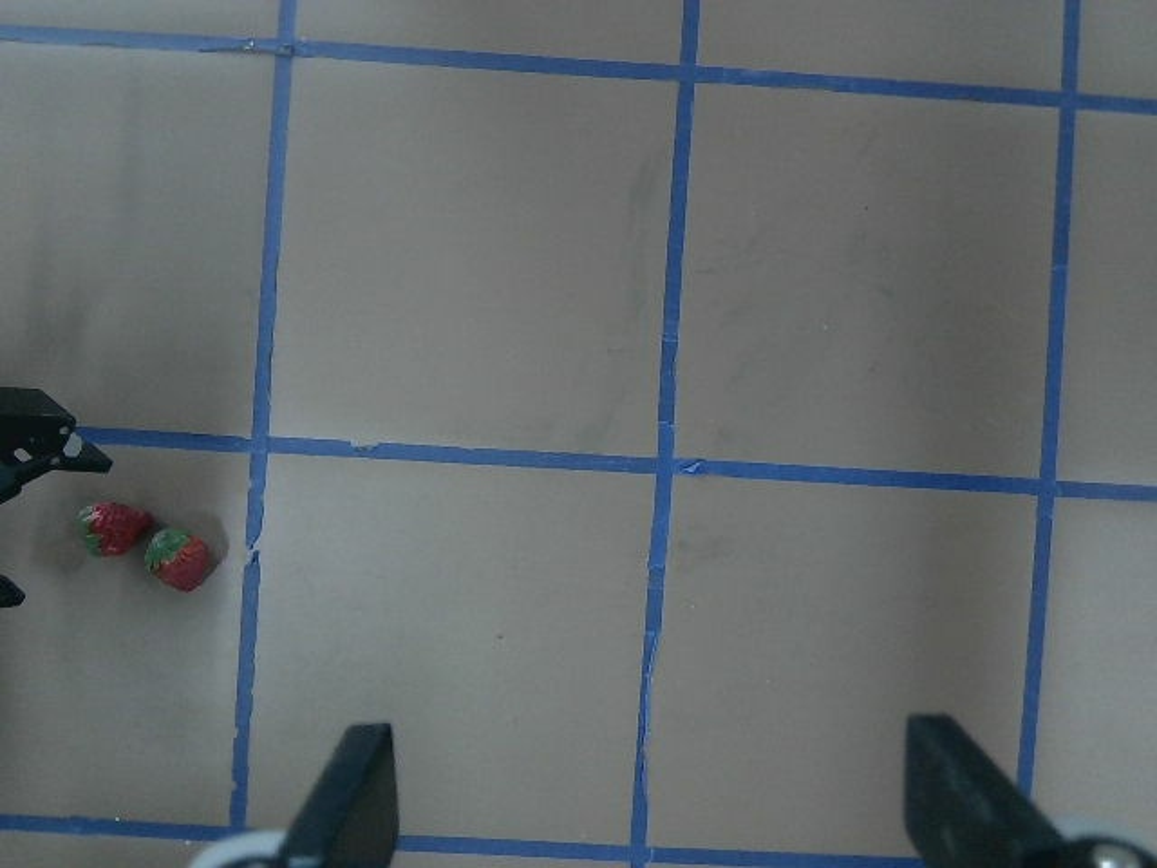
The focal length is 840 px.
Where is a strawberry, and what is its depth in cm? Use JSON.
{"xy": [111, 525], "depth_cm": 47.9}
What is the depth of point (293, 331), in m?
0.503
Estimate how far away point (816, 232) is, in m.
0.511
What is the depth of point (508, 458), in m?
0.506
